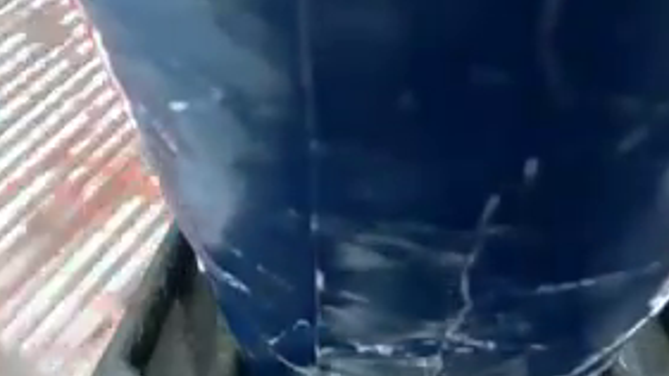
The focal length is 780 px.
the surface at (79, 260) vs the surface at (132, 343), which is further away surface at (79, 260)
Can you tell me which is farther away, the surface at (32, 10) or the surface at (274, 353)? surface at (32, 10)
Quick sanity check: the surface at (105, 255) more than 30 centimeters out from the camera? Return a boolean. true
How far back from the lens is the surface at (39, 172), in centimetres? Leave out the unit. 38.8
What's the spatial distance between the surface at (32, 10) and the surface at (105, 255), in centimetres? Leave out the unit. 15.1
